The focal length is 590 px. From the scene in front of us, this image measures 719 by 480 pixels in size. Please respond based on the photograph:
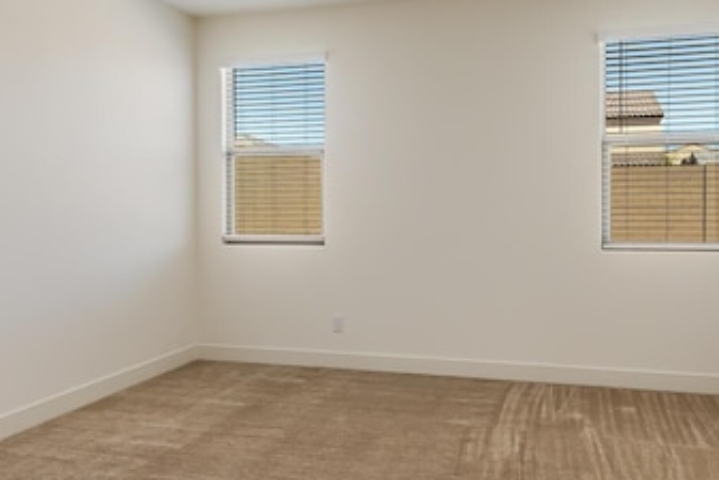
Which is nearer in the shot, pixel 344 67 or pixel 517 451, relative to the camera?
pixel 517 451

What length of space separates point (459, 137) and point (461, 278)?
3.22 feet

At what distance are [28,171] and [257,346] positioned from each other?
204 centimetres

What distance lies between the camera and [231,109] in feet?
15.6

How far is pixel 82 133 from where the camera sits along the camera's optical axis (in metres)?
3.73

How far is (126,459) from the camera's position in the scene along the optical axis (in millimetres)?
3022

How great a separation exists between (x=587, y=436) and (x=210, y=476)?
1.86 meters

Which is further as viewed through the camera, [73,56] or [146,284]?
[146,284]

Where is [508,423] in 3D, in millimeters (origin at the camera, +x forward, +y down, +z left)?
(3283, 1001, -839)

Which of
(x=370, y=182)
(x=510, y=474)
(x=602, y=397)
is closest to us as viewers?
(x=510, y=474)

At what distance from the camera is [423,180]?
4.16 meters

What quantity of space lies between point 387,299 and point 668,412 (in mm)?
1942

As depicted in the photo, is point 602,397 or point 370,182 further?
point 370,182

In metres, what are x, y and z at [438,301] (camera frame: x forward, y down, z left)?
(4.19, 0.42, -0.58)

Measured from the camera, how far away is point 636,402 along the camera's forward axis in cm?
352

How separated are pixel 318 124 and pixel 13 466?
8.97 ft

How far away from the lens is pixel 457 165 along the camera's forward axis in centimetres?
406

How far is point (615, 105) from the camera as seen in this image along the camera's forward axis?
12.3 feet

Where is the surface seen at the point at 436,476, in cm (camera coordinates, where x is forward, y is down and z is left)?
(270, 104, -36)

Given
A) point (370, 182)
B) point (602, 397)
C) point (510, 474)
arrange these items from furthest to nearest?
point (370, 182) → point (602, 397) → point (510, 474)

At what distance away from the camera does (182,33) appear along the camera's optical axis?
4576 millimetres

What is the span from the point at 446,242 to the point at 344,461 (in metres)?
1.75

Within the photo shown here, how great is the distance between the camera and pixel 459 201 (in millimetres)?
4079
